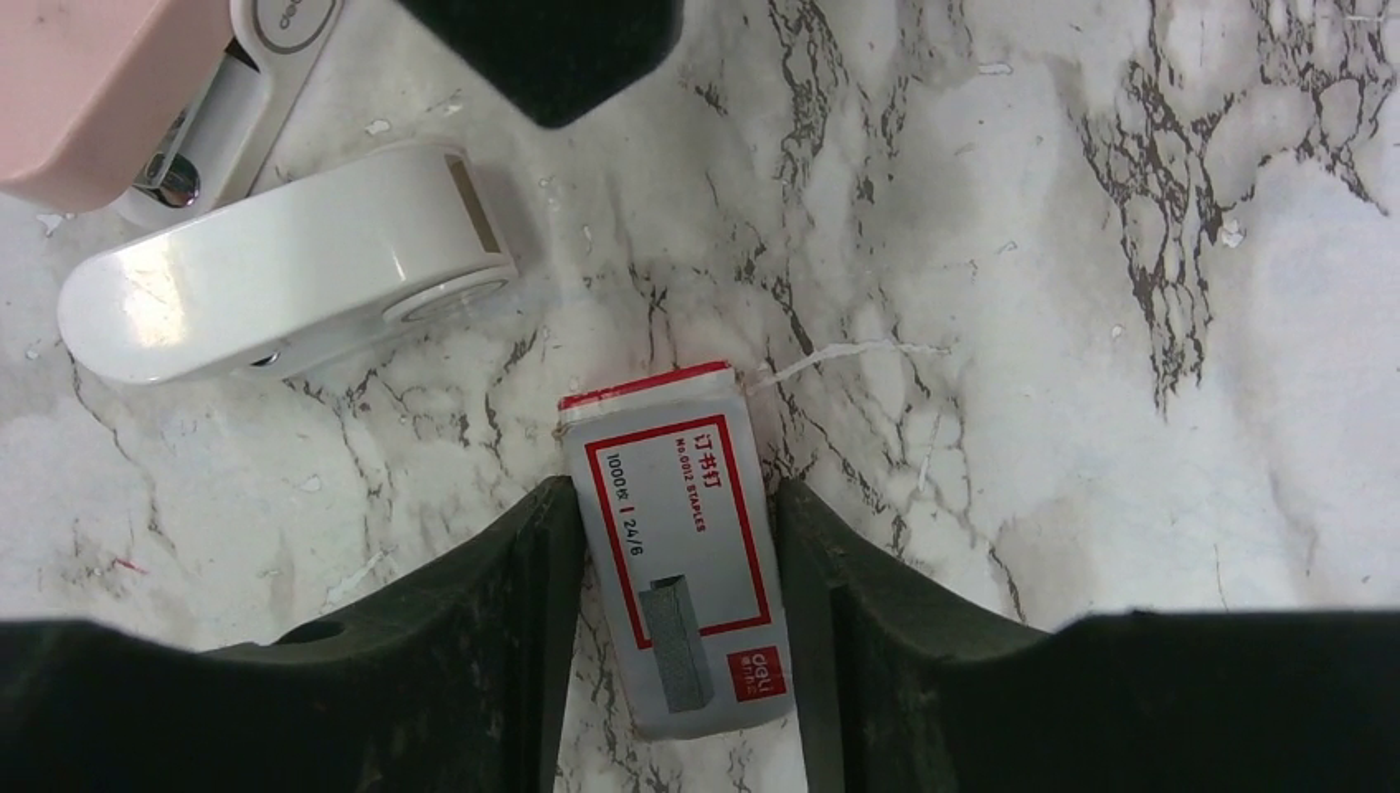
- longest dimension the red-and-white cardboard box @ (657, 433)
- Estimated 7.2 centimeters.
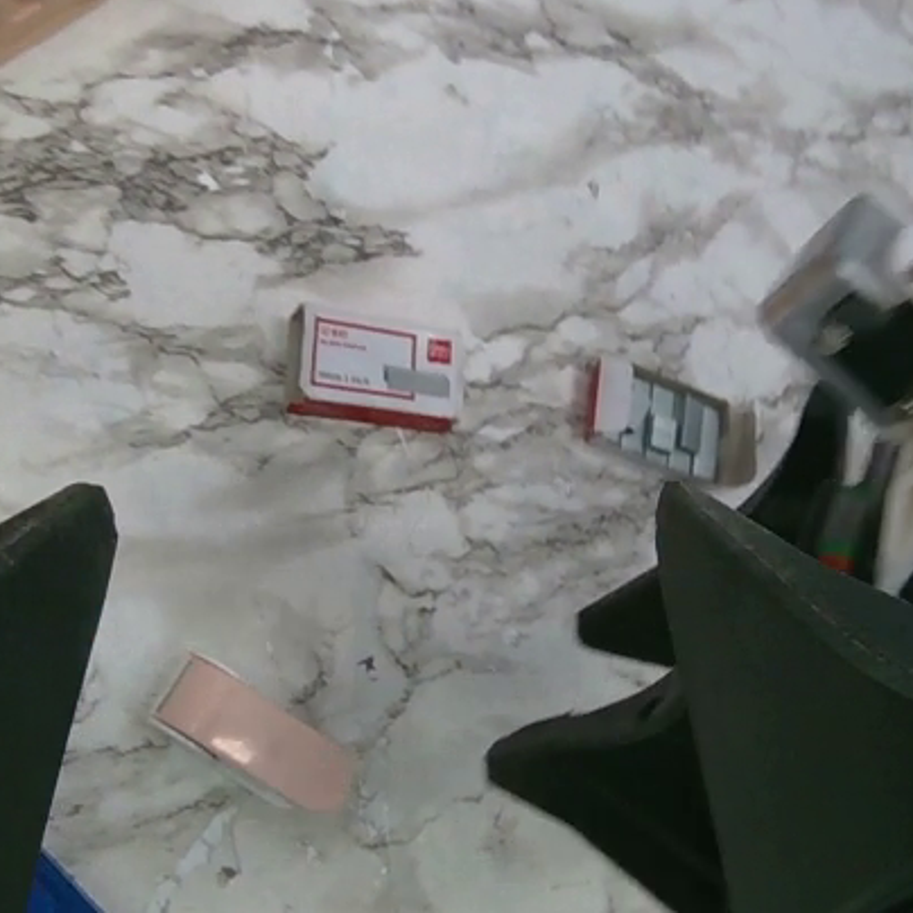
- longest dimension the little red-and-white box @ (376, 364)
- Estimated 7.0 centimeters.
